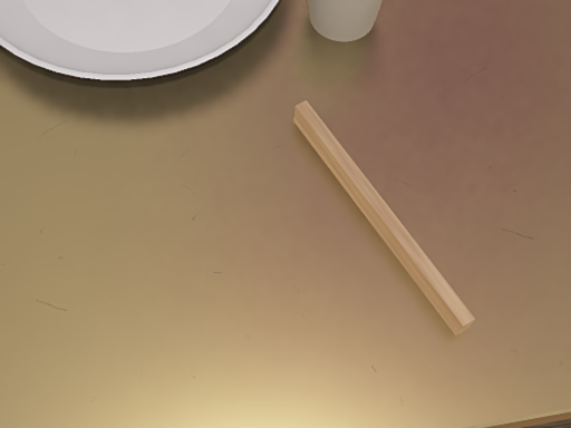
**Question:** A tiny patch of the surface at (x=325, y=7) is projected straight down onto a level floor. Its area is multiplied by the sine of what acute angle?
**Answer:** About 2°.

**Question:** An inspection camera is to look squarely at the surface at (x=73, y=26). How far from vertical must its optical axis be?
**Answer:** About 0°.

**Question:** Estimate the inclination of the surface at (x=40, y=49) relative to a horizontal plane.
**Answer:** About 30°.

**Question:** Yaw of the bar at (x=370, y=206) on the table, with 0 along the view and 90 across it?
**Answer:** About 38°.

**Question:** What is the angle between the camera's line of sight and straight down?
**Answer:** About 27°.

